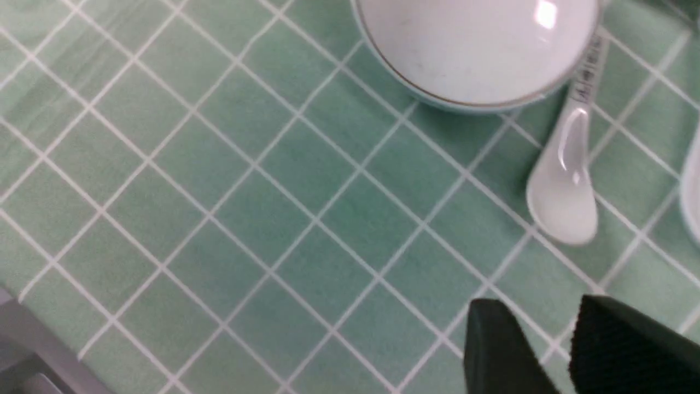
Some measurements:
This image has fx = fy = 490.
**Give the depth of point 612,210 relative to the camera. In cm, please.**
28.8 centimetres

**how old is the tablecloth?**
I can't tell its age from the photo.

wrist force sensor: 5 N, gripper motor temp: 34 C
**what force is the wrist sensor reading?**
The wrist force sensor reads 5 N.

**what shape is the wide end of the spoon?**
Rounded oval

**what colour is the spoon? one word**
White

**Please report the distance between the lens and the checked tablecloth at pixel 218,219. In cm, please.**
29.0 centimetres

